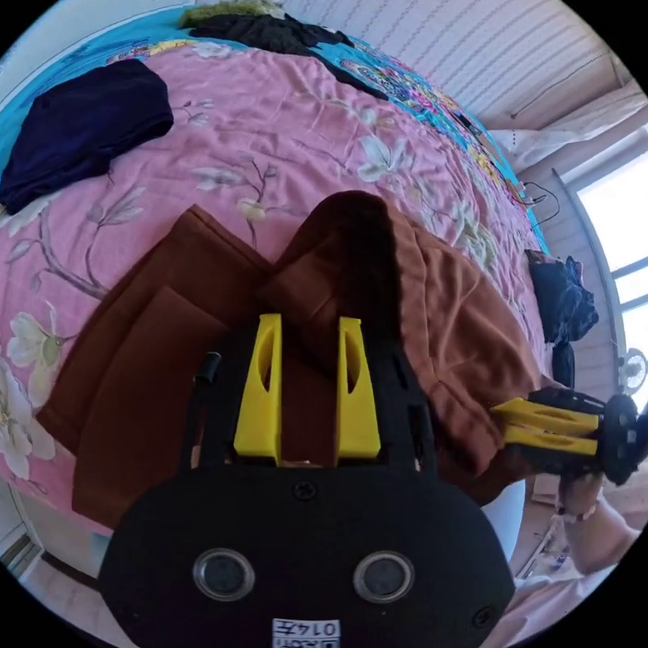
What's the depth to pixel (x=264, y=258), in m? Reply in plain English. I'd say 0.173 metres.
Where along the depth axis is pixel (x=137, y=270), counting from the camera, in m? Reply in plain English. 0.136 metres, roughly.
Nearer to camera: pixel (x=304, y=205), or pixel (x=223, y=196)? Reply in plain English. Pixel (x=223, y=196) is in front.
